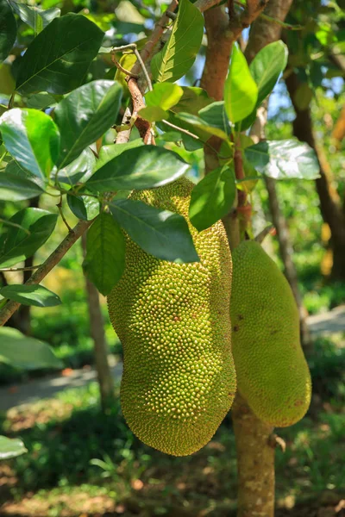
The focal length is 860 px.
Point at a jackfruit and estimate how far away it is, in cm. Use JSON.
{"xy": [175, 335], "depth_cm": 139.3}
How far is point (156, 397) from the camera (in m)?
1.387
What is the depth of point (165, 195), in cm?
141.1
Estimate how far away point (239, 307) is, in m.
1.730
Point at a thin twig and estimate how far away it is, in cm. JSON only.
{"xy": [140, 62], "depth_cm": 130.3}
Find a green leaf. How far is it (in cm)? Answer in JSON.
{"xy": [138, 170], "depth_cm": 110.2}
